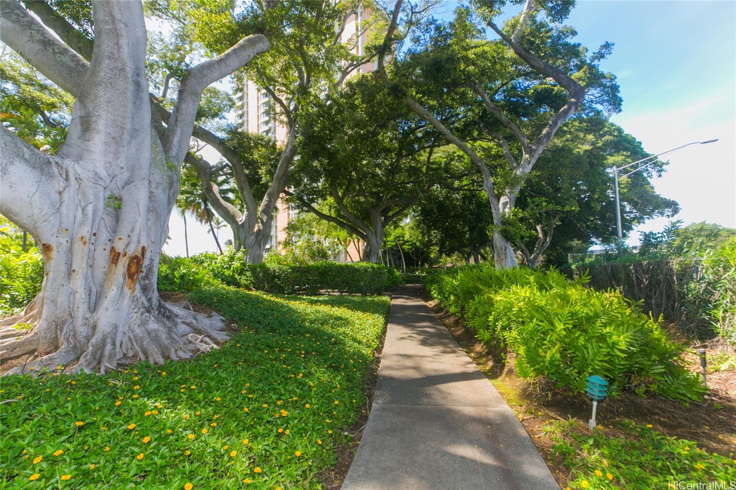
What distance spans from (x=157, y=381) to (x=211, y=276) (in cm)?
636

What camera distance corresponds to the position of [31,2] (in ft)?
21.4

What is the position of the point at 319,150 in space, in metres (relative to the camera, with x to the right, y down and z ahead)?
(-2.23, -4.36, 15.70)

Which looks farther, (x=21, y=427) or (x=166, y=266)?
(x=166, y=266)

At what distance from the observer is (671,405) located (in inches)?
149

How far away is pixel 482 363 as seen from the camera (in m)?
6.04

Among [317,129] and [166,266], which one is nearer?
[166,266]

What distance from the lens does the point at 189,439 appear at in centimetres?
273

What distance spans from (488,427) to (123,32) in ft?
22.0

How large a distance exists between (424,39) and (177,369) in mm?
12720

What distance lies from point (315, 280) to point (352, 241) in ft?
82.6

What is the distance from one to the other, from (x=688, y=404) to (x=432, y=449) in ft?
9.06

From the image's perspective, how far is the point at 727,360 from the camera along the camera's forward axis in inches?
187

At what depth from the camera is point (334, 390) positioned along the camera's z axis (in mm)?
4148

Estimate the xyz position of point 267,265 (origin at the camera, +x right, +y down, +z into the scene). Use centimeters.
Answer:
(-433, 88, 1473)

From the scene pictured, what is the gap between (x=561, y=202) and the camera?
1861 centimetres

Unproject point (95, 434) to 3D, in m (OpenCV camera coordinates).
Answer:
(-2.10, 1.46, 2.63)

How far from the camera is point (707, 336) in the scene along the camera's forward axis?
554 centimetres

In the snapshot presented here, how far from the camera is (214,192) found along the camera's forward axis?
1380 centimetres

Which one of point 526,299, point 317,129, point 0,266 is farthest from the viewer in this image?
point 317,129

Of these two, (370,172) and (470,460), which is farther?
(370,172)

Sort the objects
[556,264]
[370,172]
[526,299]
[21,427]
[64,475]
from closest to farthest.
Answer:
[64,475], [21,427], [526,299], [370,172], [556,264]

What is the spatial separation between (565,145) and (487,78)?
7039mm
